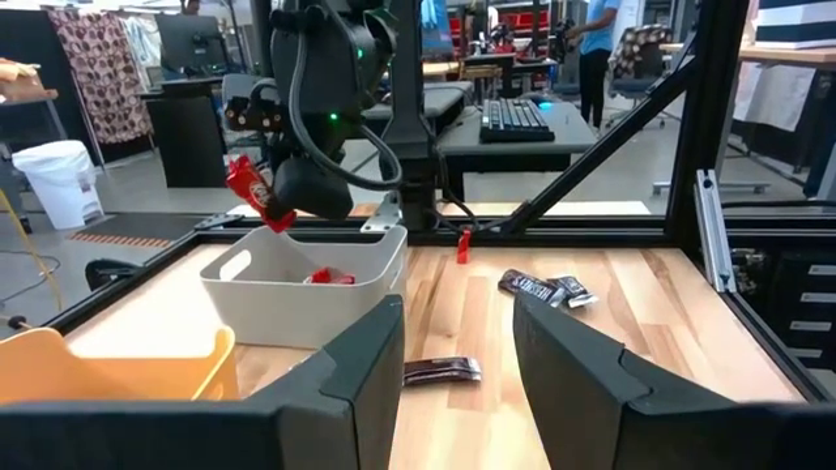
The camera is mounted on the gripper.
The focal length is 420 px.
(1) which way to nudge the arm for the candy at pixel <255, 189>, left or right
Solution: Confirmed: left.
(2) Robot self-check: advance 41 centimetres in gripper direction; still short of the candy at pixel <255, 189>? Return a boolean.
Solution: False
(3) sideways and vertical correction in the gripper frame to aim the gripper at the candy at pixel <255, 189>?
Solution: Shift 15.1 centimetres left and 2.7 centimetres down.
